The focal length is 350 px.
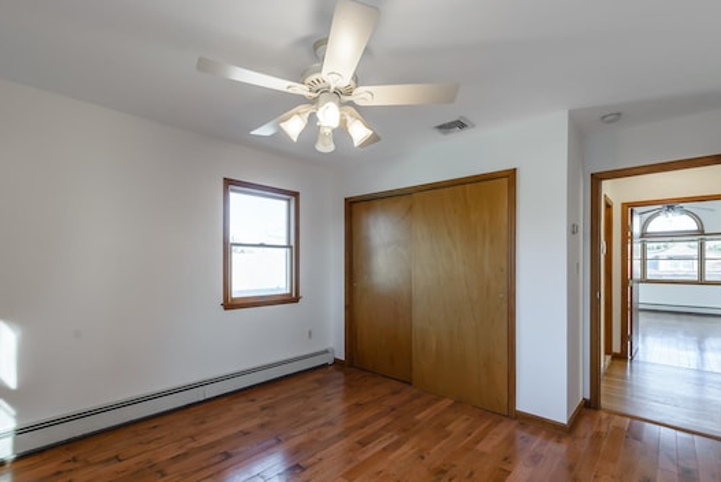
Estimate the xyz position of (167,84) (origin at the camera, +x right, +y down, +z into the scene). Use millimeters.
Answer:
(-1291, -1035, 2309)

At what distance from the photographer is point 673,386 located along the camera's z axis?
12.5ft

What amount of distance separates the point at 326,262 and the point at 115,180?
2497mm

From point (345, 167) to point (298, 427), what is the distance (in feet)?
9.91

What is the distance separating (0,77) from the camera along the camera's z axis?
217 centimetres

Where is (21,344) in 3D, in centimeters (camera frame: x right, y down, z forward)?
(-230, 70, 218)

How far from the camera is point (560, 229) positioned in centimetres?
293

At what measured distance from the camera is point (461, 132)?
10.9 ft

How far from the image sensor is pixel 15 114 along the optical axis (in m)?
2.23

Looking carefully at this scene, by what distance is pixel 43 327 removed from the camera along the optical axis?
89.5 inches

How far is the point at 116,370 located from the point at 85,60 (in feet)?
7.19

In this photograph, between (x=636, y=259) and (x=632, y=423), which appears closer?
(x=632, y=423)

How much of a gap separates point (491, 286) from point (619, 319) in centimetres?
281

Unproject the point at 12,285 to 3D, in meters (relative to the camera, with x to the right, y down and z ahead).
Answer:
(-2.33, 0.30, 2.17)

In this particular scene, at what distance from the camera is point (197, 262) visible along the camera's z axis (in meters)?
3.18

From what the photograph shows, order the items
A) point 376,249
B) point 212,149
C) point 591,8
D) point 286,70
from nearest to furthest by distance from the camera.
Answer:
point 591,8, point 286,70, point 212,149, point 376,249

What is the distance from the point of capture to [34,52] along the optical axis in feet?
6.32

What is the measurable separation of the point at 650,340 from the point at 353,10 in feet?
23.0

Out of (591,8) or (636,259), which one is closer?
(591,8)

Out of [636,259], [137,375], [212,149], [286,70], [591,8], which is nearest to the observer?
[591,8]

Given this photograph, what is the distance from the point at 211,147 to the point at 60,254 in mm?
1536

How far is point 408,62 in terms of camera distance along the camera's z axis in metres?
2.12
